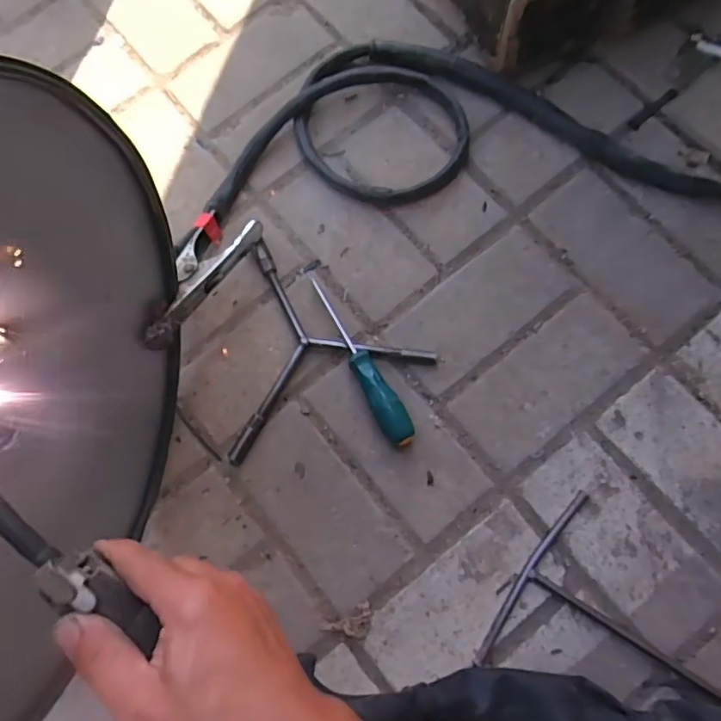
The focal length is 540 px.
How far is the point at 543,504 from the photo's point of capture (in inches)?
19.68

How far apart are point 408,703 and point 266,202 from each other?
19.13 inches

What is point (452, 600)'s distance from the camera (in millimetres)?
488

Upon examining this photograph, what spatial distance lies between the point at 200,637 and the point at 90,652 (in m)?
0.053

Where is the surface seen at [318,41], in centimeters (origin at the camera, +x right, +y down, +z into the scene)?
(-4.9, -37.2, 63.0)

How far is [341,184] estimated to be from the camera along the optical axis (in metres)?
0.581

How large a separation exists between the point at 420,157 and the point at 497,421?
0.295 metres

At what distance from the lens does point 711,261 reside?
1.752ft

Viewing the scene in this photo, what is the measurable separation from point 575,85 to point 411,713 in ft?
2.032

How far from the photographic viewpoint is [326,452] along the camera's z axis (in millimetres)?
525

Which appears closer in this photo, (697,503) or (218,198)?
(697,503)

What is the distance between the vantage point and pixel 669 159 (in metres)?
0.564

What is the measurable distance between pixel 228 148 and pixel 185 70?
0.122 metres

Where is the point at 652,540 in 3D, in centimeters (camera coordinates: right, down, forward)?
(26.2, 16.2, 48.4)

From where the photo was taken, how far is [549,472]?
50.5cm

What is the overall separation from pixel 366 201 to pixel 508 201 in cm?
14.9

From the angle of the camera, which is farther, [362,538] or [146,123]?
[146,123]

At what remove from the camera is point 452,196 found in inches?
22.77

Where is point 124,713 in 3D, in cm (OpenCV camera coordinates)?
(-10.1, 15.1, 23.1)

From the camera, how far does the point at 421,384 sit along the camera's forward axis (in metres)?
0.535
